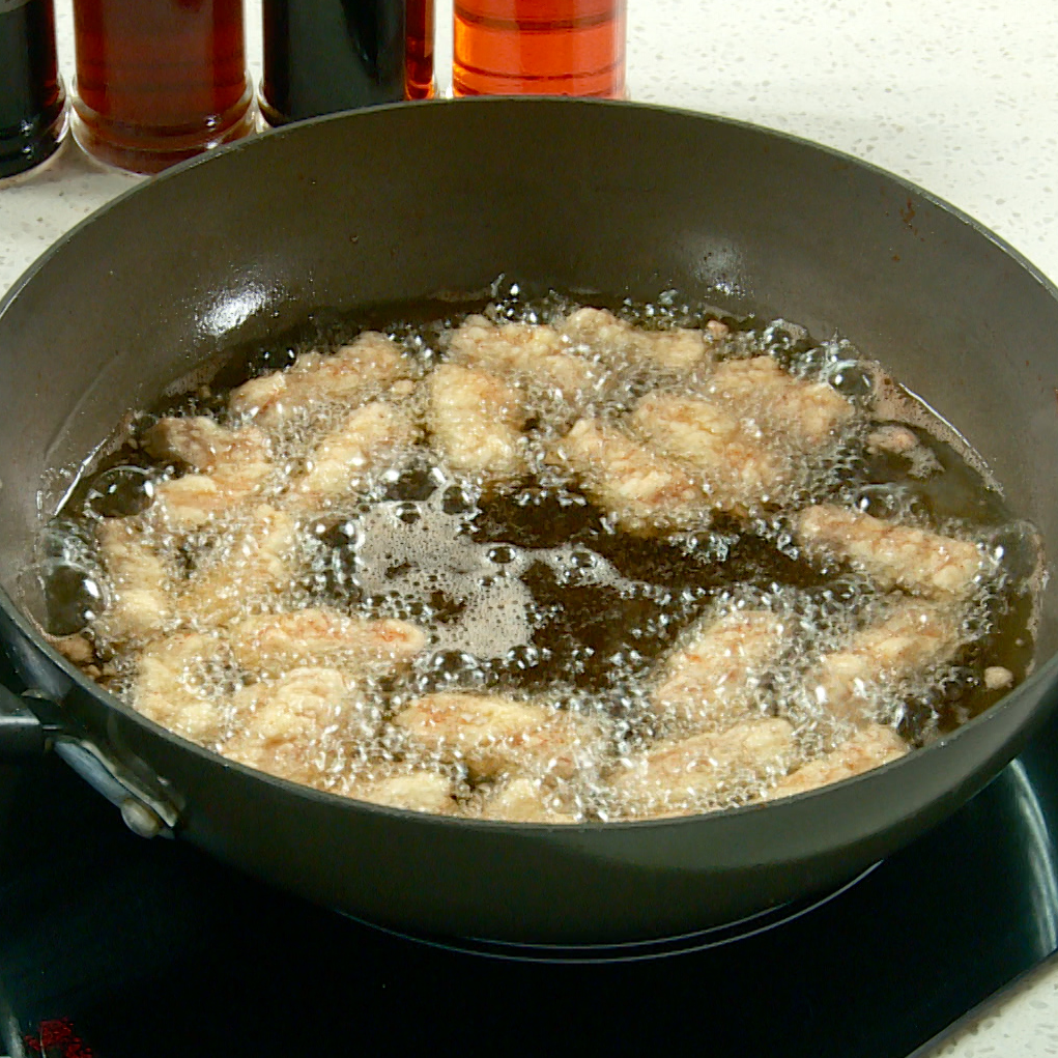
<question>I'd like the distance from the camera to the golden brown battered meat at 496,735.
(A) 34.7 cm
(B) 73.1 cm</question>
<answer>(B)</answer>
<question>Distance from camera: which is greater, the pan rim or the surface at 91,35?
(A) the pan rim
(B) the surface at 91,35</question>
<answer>(B)</answer>
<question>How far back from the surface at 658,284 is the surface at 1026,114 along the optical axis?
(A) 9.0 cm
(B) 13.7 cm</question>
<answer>(B)</answer>
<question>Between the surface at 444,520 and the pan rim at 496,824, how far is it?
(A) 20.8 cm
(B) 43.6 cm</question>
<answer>(A)</answer>
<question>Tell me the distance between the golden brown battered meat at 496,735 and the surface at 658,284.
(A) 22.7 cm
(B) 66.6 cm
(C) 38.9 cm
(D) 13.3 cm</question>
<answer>(A)</answer>
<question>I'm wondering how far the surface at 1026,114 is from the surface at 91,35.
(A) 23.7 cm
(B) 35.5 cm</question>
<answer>(B)</answer>
